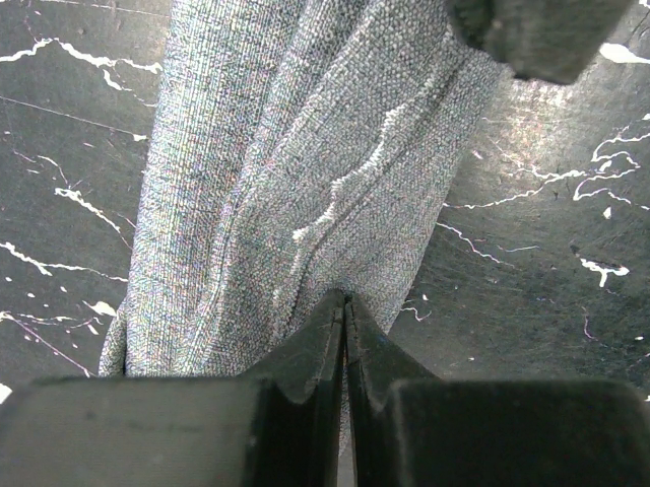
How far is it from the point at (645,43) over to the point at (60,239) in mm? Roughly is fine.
209 millimetres

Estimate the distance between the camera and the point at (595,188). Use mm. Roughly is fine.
136 millimetres

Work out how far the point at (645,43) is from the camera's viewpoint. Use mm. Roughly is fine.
124 millimetres

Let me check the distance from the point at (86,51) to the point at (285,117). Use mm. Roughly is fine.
78 millimetres

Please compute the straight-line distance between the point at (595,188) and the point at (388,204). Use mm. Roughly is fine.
68 millimetres

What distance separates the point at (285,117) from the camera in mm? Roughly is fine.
128 millimetres

